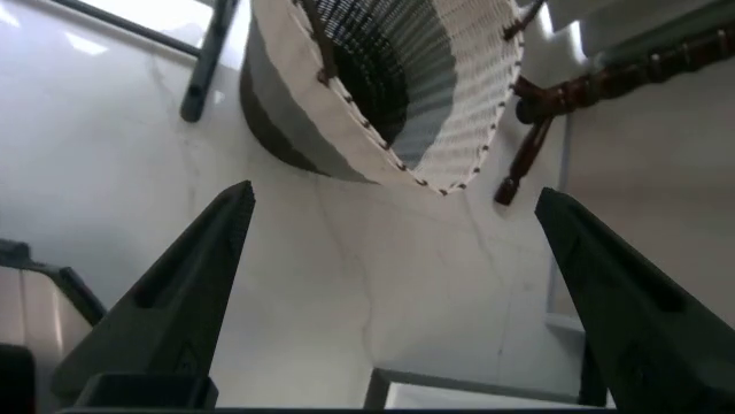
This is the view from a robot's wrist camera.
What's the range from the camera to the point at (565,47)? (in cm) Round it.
133 centimeters
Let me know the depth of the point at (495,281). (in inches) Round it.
45 inches
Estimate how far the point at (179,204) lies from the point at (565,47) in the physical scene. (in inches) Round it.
54 inches
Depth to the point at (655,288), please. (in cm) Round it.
14 centimeters
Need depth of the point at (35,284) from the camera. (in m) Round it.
0.47 meters
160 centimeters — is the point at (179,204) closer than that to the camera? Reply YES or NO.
YES
